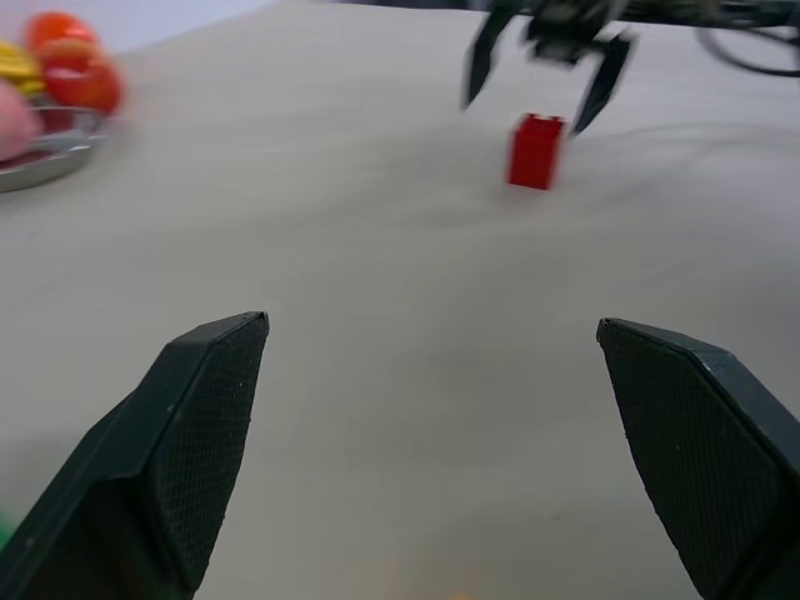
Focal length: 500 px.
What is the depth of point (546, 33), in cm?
32.0
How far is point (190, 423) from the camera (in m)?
0.066
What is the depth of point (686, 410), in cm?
7.2
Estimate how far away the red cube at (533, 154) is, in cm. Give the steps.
Physical span ≈ 4.8 cm
Edge pixels: (527, 186), (541, 115)
Span in the image = √((541 − 527)² + (186 − 115)²) = 72 px
Depth = focal length × physical span ÷ span in the image = 500 × 4.8 ÷ 72 = 33.3 cm
